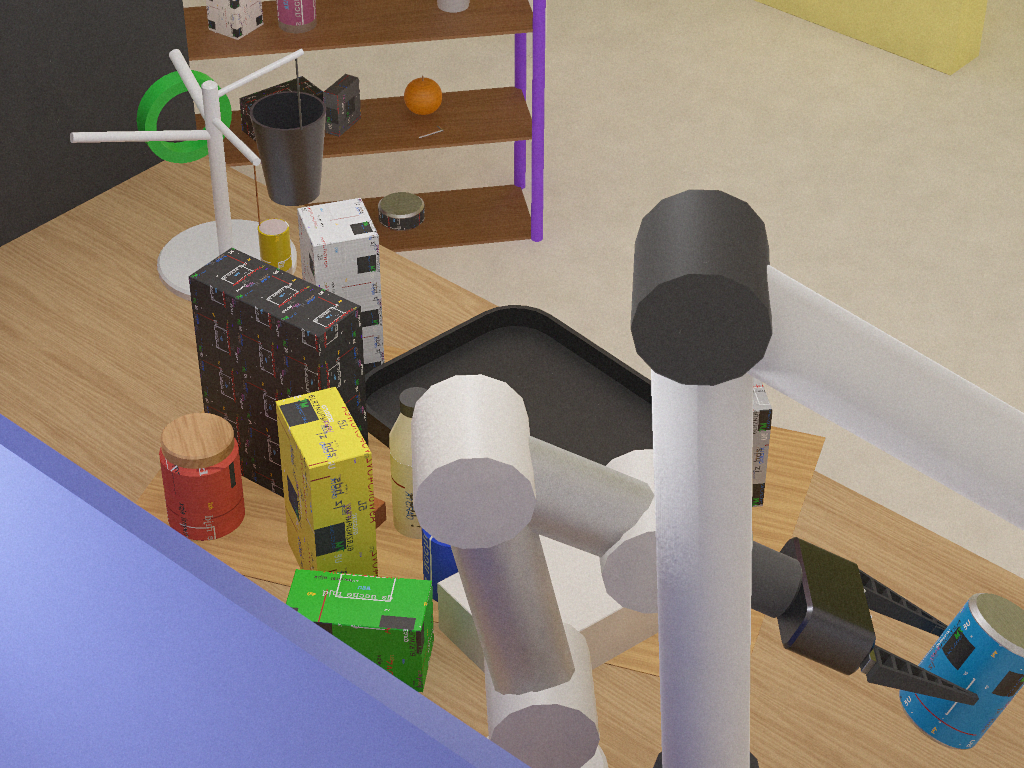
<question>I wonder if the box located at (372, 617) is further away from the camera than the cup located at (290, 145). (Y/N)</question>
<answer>N</answer>
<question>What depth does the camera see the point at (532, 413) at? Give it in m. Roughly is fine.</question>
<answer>~2.1m</answer>
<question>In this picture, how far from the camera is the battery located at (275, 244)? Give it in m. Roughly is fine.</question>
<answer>~2.2m</answer>
